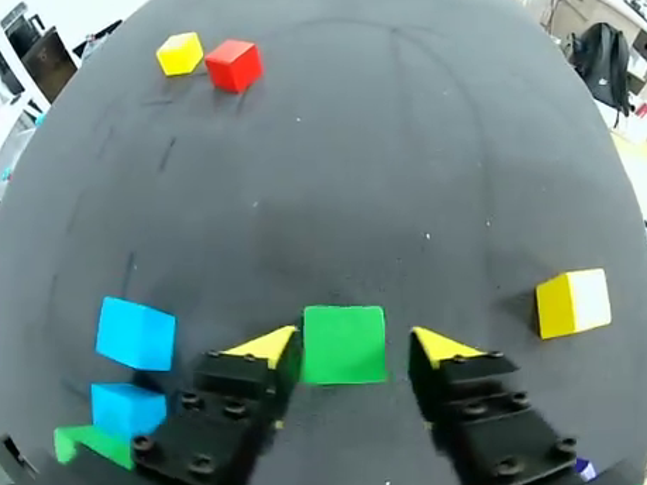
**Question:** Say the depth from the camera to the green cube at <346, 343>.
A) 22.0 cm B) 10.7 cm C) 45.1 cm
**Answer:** B

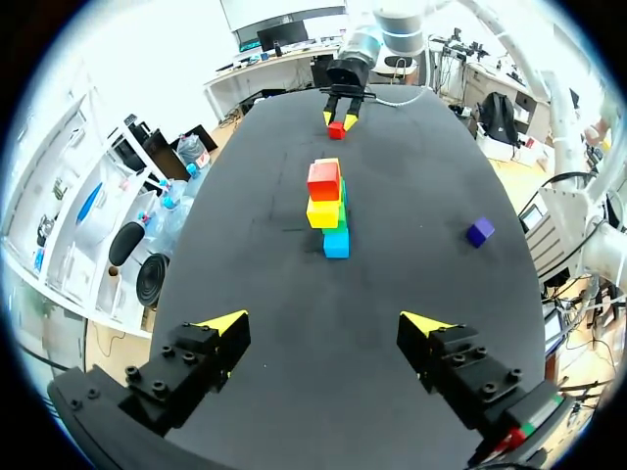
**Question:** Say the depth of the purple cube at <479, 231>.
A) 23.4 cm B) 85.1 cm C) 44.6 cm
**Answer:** A

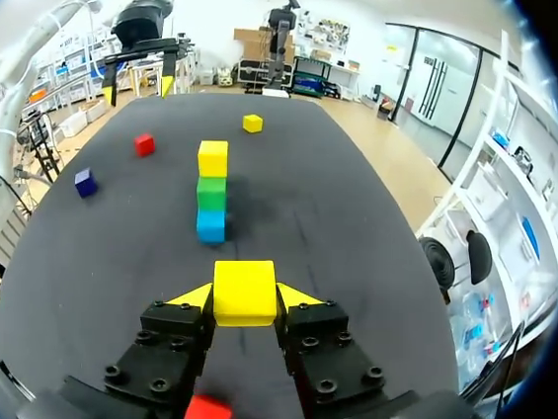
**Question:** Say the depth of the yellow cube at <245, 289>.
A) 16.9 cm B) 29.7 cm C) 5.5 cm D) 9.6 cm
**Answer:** D

